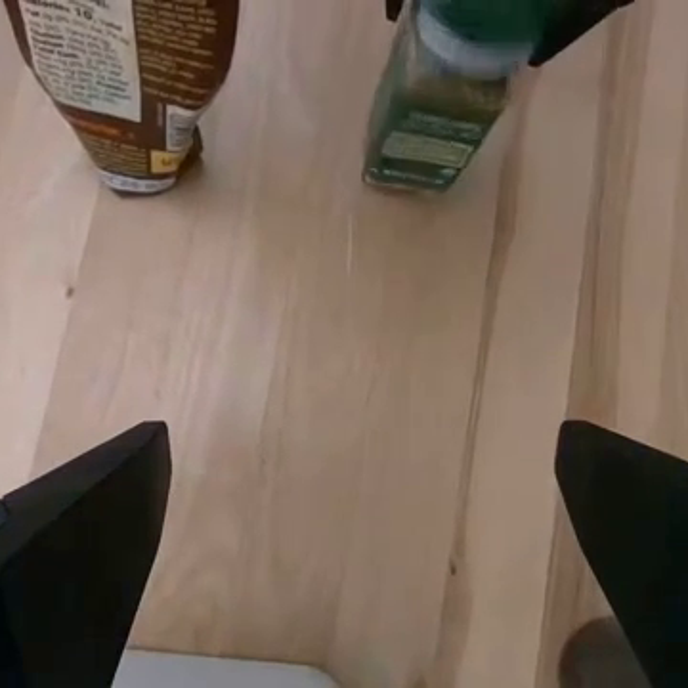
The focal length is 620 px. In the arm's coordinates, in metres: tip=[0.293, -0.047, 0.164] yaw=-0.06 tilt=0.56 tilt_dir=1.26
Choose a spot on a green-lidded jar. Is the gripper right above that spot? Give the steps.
Green-lidded jar: pixel (465, 39)
Where the gripper would land: (271, 465)
Offset right in the image ~ 0.052 m
Offset up in the image ~ 0.134 m
Image right, in the arm's axes = (cos(yaw), sin(yaw)) = (cos(-0.06), sin(-0.06)) = (0.998, -0.060)
Image up, in the arm's axes = (-sin(yaw), cos(yaw)) = (0.060, 0.998)
Move = offset right * image right + offset up * image up = 0.052 * (0.998, -0.060) + 0.134 * (0.060, 0.998) = (0.060, 0.131) m
New position = tip + move = (0.293, -0.047) + (0.060, 0.131) = (0.353, 0.084) m
Length of the move = sqrt(0.060**2 + 0.131**2) = 0.144 m
Lined up (within 0.02 m)? 0.144 >= 0.02, so no
